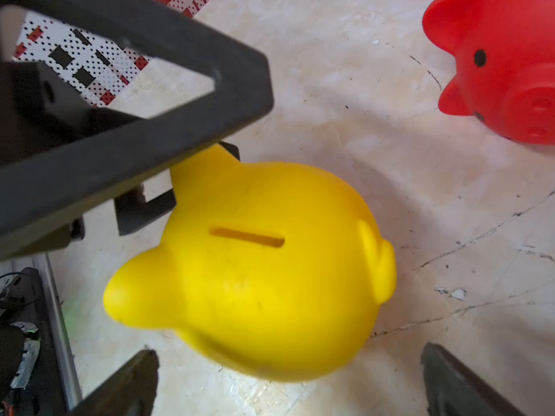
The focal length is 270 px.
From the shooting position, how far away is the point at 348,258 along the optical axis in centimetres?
9.2

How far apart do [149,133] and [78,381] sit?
0.856 ft

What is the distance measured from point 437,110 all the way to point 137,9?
20.8 centimetres

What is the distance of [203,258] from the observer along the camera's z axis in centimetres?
9.4

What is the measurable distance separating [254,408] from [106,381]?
0.374ft

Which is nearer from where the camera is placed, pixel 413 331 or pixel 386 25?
pixel 413 331

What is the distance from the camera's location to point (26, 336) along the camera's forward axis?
25.6 centimetres

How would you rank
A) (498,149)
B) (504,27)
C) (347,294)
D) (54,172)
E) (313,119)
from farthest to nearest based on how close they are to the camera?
1. (313,119)
2. (498,149)
3. (504,27)
4. (347,294)
5. (54,172)

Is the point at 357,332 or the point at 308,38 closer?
the point at 357,332

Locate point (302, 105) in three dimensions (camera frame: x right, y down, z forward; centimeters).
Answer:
(2.4, -9.1, 26.2)

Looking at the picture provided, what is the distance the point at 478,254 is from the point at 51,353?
1.134 ft

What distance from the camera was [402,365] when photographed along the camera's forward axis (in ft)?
0.474

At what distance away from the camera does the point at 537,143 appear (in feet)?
0.460

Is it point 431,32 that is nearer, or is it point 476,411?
point 476,411

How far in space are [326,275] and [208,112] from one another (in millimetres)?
58

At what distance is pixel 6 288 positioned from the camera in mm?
308

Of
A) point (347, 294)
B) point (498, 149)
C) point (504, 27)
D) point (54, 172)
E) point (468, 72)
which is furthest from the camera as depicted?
point (498, 149)

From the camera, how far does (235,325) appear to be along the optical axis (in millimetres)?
89

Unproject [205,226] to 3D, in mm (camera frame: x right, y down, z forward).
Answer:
(-26, 6, 98)

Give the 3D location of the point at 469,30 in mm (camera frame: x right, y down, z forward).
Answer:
(97, -84, 136)

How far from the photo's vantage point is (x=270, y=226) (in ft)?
0.301

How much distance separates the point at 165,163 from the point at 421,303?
15.4 centimetres

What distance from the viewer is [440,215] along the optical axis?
6.70 inches
